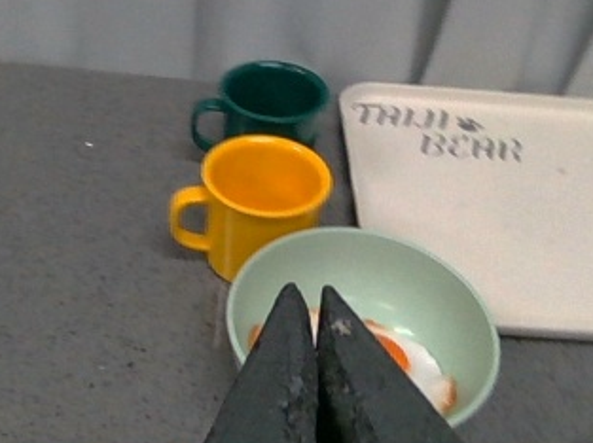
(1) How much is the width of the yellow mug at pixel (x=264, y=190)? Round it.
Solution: 9 cm.
